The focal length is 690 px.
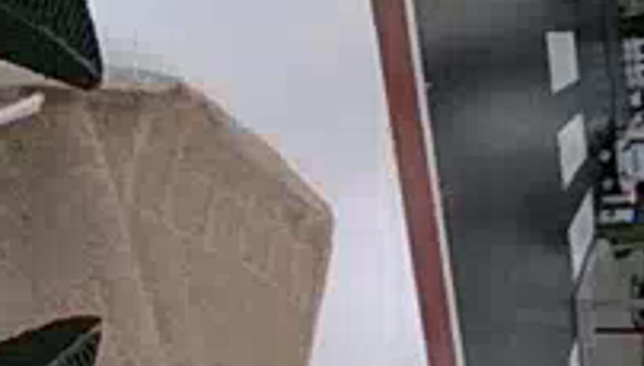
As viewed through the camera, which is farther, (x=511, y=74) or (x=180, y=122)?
(x=511, y=74)

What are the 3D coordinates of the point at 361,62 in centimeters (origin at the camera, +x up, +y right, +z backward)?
(9.3, 3.1, -53.4)

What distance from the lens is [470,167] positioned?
368.5cm

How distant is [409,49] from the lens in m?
3.027

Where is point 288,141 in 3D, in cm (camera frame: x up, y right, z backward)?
(2.6, -2.0, -43.2)

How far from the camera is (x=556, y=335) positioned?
543.5cm

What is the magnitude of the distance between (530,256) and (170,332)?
4790 mm

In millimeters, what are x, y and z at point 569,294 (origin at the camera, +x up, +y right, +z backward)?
(-1004, 2224, -6091)

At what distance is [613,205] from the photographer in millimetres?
8659

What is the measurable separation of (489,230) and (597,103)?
20.058ft

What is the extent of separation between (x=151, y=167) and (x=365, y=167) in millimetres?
231

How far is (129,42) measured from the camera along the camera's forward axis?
0.320 m

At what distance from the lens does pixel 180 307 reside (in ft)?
1.081

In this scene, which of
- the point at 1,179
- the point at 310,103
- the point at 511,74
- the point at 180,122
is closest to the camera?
the point at 1,179

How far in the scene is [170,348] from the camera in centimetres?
31.9

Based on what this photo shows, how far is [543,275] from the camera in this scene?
205.67 inches

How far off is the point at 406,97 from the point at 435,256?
73.0 cm

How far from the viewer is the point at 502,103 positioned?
4488 mm

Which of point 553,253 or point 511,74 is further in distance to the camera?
point 553,253

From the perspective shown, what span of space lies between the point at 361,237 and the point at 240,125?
0.543 feet

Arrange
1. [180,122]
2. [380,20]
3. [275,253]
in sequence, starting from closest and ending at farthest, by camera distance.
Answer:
[180,122] < [275,253] < [380,20]

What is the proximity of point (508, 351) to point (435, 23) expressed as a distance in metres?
2.024

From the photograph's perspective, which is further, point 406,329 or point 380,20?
point 380,20
